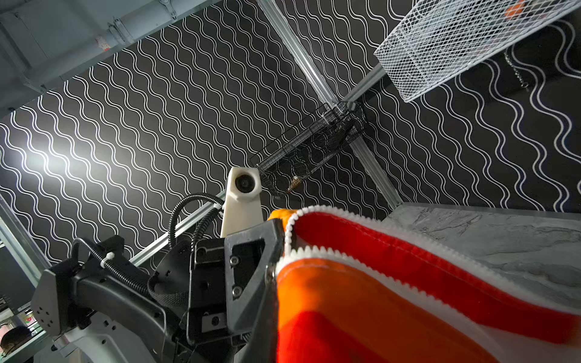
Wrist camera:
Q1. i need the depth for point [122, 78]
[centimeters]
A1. 65.0 cm

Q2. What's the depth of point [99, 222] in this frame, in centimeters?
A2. 61.4 cm

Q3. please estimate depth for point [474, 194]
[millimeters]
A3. 507 mm

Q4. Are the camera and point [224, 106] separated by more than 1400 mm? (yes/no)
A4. No

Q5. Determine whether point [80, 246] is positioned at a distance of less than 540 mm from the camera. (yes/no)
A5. Yes

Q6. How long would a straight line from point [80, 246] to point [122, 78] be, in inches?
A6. 21.1 in

